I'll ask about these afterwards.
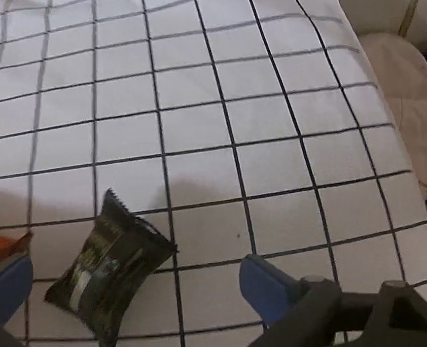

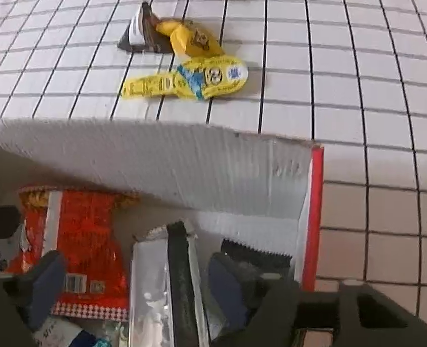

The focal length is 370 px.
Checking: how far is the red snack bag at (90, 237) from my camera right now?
Approx. 25 cm.

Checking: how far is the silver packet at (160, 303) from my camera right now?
Approx. 22 cm.

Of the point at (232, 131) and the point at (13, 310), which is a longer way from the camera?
The point at (232, 131).

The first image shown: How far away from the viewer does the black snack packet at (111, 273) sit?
Approx. 18 cm.

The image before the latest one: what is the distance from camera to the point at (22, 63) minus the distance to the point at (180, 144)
Approx. 4 cm.

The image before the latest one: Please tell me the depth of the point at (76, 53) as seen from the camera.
Approx. 29 cm.

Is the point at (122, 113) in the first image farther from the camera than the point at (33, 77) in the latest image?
No.

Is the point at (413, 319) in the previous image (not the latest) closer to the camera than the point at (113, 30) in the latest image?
Yes.

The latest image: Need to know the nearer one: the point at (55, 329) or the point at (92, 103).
The point at (55, 329).

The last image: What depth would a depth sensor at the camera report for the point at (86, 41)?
Approx. 41 cm.

